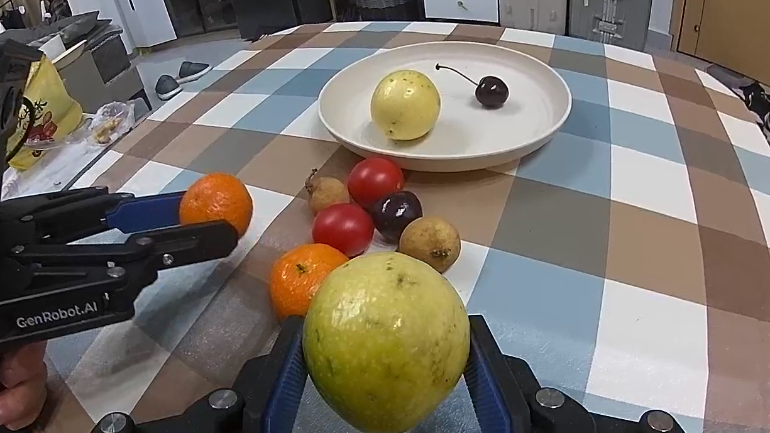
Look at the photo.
Taking the top-left corner as the origin, which would have the minimum y pixel coordinate, the small orange near 298,274 or the pale yellow round fruit near 406,98?
=> the pale yellow round fruit
If pixels are streamed from the bottom row upward, does the small orange near 298,274 arrive after the dark cherry near 490,90?
=> no
Moving straight at a fixed speed, which of the pale yellow round fruit near 406,98 or the small orange near 298,274 would take the camera fewer seconds to touch?
=> the small orange
A robot must accept the correct claim about distance to the camera. Which does it accept: the small orange near 298,274 is nearer or the pale yellow round fruit near 406,98 is nearer?
=> the small orange is nearer
An arrow in the image starts at the small orange near 298,274 and ends at the dark cherry near 490,90. Ignoring vertical movement, which way does it point, right or left?
=> right
